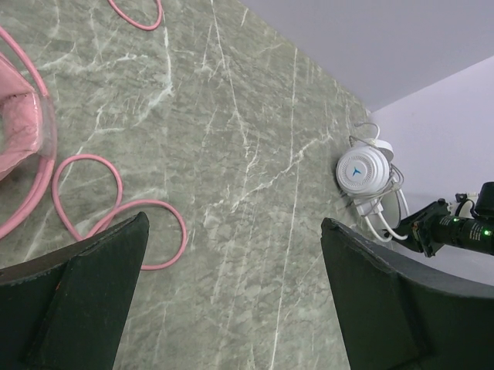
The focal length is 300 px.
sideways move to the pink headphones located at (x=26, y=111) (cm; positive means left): 14.8
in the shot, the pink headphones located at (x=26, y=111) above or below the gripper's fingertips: above
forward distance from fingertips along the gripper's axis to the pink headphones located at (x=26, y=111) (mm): 90
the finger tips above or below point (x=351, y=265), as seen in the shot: above
